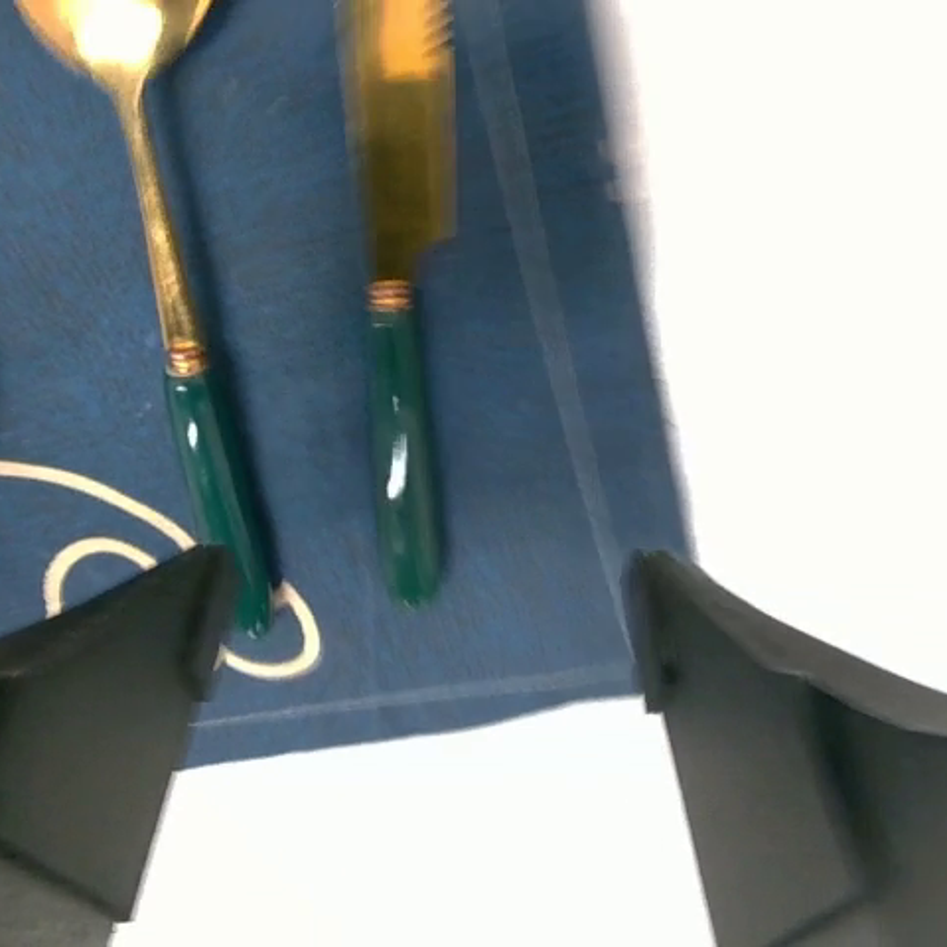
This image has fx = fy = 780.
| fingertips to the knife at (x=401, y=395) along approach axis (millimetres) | 42 |
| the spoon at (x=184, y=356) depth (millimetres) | 166 |
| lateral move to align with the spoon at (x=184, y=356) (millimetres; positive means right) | -53 |
